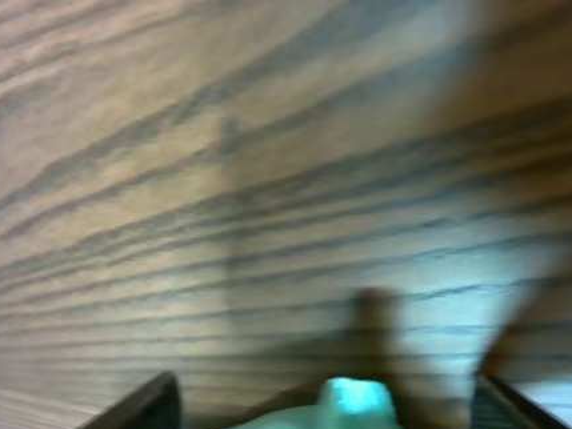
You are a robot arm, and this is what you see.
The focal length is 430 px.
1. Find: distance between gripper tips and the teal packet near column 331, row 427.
about 0.8 inches
